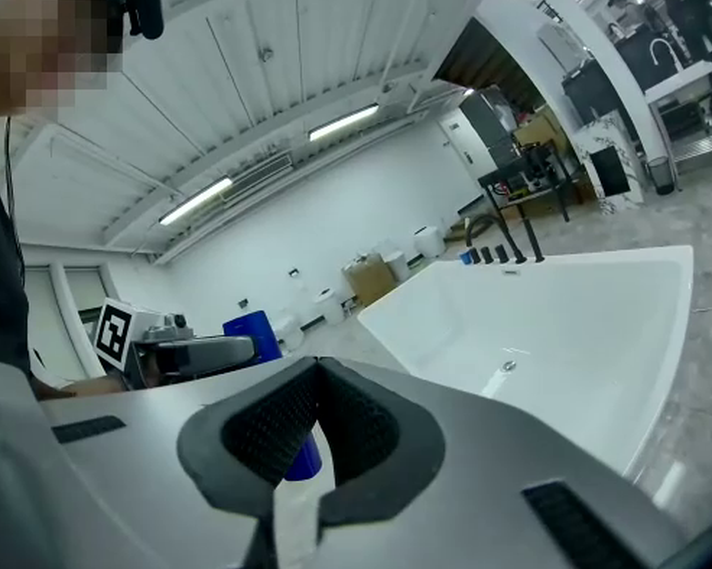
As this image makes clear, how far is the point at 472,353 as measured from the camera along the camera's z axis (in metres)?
1.267

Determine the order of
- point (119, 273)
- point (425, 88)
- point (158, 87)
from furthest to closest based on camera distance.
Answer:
point (425, 88) → point (119, 273) → point (158, 87)

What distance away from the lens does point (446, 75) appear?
269.3cm

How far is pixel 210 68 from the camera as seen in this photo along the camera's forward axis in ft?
3.288

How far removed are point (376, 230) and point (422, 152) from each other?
6.839ft

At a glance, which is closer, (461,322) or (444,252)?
(461,322)

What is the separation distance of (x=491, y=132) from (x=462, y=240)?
1886 mm

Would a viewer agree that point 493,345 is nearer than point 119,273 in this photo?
Yes

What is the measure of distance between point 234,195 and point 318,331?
2696 mm

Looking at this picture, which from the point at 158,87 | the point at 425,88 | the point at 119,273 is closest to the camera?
the point at 158,87

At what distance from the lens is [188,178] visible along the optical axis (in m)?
1.968

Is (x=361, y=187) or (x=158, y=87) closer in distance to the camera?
(x=158, y=87)

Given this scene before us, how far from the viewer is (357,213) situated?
404.0cm

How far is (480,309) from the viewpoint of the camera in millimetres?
1283

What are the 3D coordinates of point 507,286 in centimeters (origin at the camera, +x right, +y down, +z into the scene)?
(75.3, 2.9, 100.9)

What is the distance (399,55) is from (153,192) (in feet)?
12.747

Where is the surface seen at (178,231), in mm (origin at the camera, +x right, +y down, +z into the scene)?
(-3410, -939, 3265)

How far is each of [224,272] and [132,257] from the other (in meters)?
1.708

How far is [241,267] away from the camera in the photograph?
12.235ft

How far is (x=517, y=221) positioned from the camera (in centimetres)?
292.5

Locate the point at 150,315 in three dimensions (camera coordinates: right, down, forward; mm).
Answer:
(-215, 42, 173)

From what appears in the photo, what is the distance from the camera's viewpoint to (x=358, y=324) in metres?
3.182

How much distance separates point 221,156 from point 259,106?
77.1 centimetres
